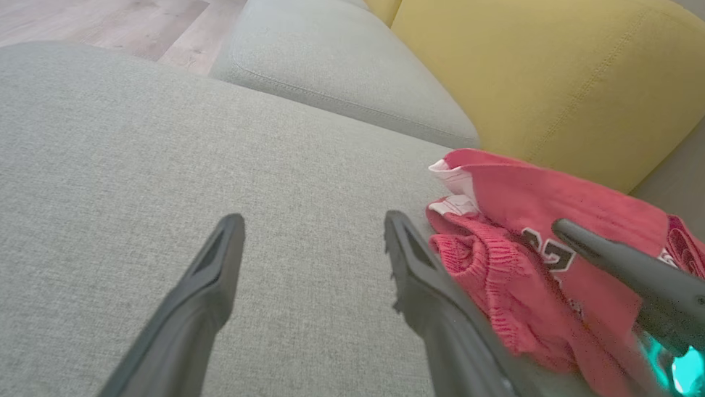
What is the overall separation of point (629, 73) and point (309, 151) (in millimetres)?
606

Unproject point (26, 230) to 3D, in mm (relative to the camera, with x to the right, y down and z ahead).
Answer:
(-184, 18, 177)

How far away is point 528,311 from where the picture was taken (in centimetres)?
22.8

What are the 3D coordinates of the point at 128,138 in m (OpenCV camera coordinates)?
(-0.179, -0.048, 0.265)

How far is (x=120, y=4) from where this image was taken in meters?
1.510

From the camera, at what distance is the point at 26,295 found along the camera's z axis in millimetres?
156

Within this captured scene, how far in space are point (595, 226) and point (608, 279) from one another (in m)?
0.032

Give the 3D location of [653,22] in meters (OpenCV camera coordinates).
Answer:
(0.495, -0.289, 0.608)

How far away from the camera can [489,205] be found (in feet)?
0.849

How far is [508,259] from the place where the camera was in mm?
230

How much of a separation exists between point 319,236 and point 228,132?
14.3 cm

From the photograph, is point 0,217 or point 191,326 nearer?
point 191,326

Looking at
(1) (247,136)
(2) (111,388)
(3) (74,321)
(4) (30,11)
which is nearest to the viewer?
(2) (111,388)

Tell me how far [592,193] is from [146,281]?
0.263 m

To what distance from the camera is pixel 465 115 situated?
834 mm

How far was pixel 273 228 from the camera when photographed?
0.820ft

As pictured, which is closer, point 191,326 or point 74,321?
point 191,326

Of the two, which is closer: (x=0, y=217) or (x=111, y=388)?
(x=111, y=388)

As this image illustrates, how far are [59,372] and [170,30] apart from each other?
1725 mm

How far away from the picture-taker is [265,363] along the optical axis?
18.2cm

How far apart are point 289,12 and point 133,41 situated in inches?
31.07

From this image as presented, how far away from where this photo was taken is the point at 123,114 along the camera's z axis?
290mm

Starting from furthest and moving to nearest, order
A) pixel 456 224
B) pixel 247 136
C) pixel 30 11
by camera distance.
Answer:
pixel 30 11
pixel 247 136
pixel 456 224
